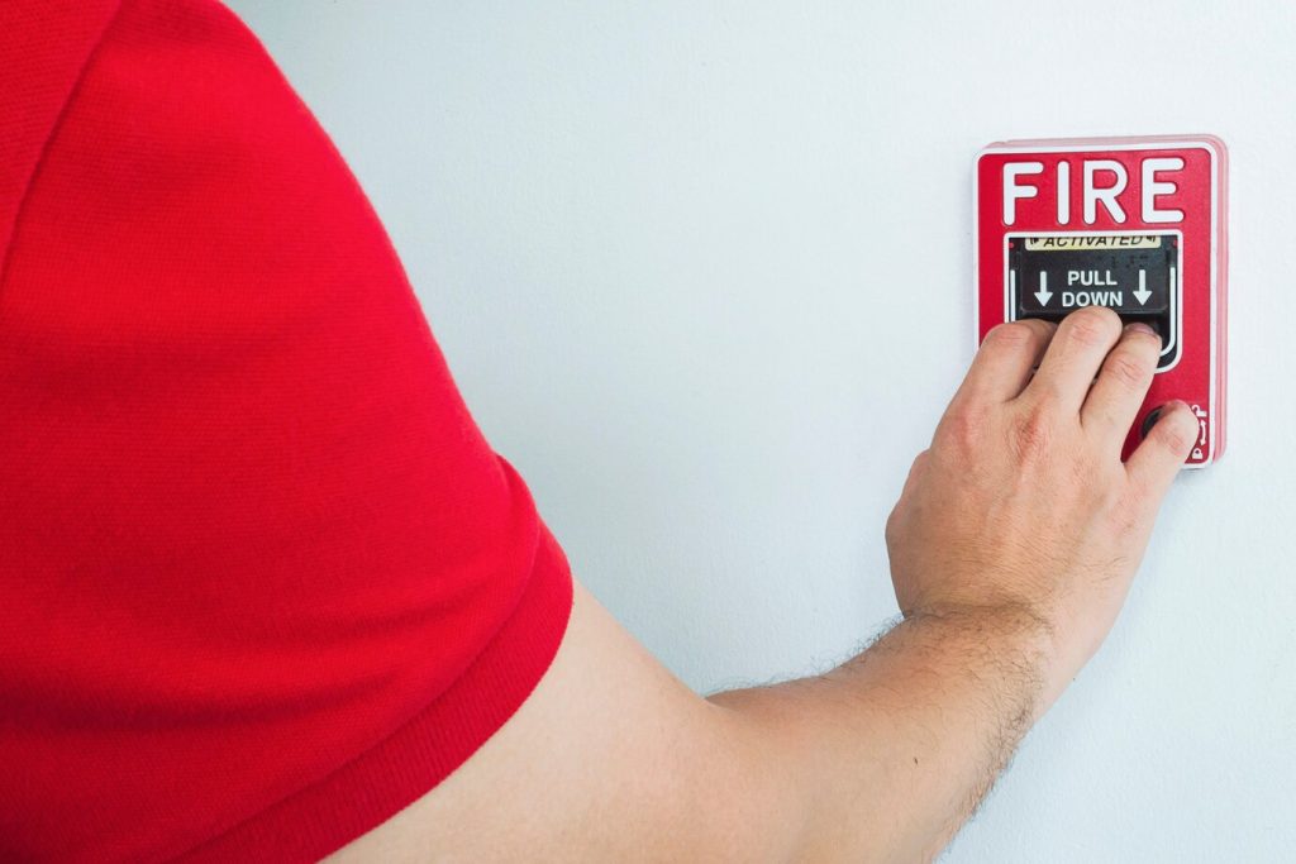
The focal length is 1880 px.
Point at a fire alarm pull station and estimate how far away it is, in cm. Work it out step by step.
Position in the image: (1116, 254)
Edge pixels: (1008, 143), (1225, 388)
Size in the image = √((1225 - 1008)² + (388 - 143)²) = 327 px
Physical size ≈ 14.3 cm
Distance = focal length · physical size / size in the image = 1880 · 14.3 / 327 = 82.2 cm
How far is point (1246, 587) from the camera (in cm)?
83.6
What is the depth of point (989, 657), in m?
0.763
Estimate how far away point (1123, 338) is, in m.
0.811
